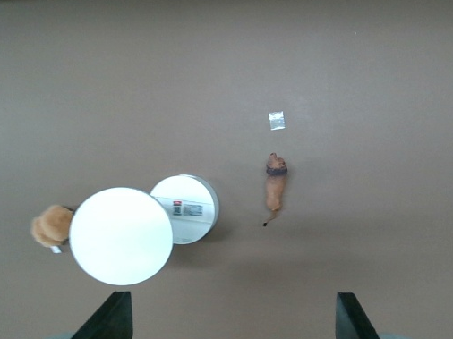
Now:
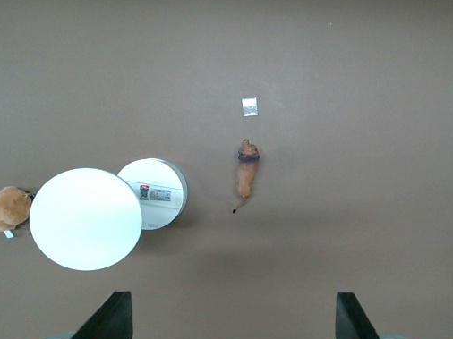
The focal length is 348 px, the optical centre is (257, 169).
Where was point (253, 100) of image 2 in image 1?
[280, 114]
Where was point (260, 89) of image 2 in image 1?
[286, 103]
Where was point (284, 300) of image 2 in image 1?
[318, 314]
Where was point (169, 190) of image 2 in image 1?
[201, 205]
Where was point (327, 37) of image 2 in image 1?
[352, 47]
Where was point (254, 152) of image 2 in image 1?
[282, 165]
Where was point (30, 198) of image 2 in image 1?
[72, 216]
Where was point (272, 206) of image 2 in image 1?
[303, 218]
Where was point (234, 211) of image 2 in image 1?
[264, 224]
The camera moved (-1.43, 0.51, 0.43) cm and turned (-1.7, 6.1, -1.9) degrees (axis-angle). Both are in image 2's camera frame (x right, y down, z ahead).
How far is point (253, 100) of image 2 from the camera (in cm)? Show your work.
Same point in image 1: (280, 114)
Lens distortion: small
Without the rotation = (280, 114) rotated by (1.7, -6.1, 1.9) degrees = (245, 104)
Parallax in x = 245 - 253 = -8 px, too small to triangulate
Depth ≈ 59.1 cm
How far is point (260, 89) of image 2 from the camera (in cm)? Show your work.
Same point in image 1: (286, 103)
Lens distortion: small
Without the rotation = (286, 103) rotated by (1.7, -6.1, 1.9) degrees = (251, 93)
Parallax in x = 251 - 260 = -9 px, too small to triangulate
Depth ≈ 59.0 cm
